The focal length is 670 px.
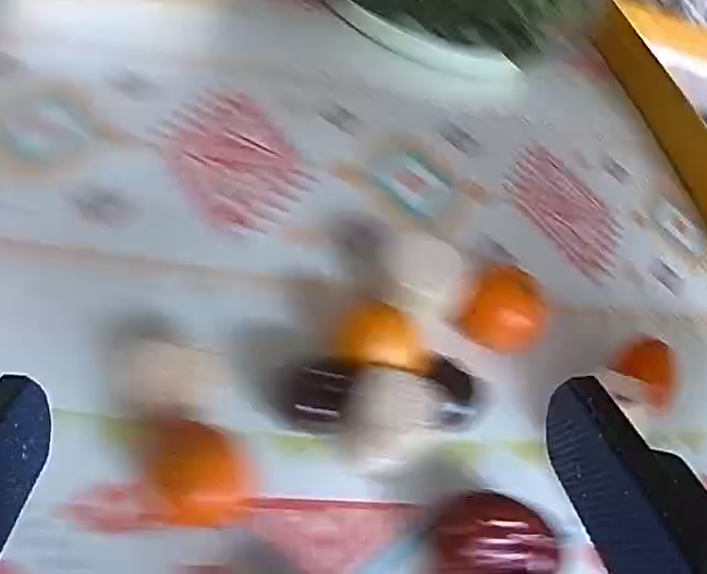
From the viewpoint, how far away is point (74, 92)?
311 mm

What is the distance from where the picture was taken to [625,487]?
8.6cm

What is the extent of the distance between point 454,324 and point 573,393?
0.608ft

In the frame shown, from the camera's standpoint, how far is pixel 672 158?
17.51 inches

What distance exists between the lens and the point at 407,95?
15.49 inches

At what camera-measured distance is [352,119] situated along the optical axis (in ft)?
1.184

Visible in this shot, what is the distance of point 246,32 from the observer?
1.275 feet

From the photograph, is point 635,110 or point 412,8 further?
point 635,110

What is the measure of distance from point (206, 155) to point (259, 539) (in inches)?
7.22

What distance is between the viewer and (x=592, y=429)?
0.321ft

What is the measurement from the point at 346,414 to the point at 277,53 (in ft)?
0.806

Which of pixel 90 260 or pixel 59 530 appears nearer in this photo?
pixel 59 530

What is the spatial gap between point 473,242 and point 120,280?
16.9 cm

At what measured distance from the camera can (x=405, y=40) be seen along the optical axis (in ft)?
1.343

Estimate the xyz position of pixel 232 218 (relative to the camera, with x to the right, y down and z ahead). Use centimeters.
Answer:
(-5.3, -3.0, 29.1)

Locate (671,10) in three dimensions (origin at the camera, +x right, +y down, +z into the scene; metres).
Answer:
(0.346, -0.281, 0.612)

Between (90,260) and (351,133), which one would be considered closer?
(90,260)

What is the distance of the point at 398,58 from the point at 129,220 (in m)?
0.230

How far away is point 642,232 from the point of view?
1.237ft

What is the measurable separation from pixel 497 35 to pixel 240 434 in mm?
308

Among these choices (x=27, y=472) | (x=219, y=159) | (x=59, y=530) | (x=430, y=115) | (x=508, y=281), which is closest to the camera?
(x=27, y=472)

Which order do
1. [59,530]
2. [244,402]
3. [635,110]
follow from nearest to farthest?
[59,530], [244,402], [635,110]

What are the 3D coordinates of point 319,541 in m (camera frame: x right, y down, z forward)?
(-0.010, 0.085, 0.213)
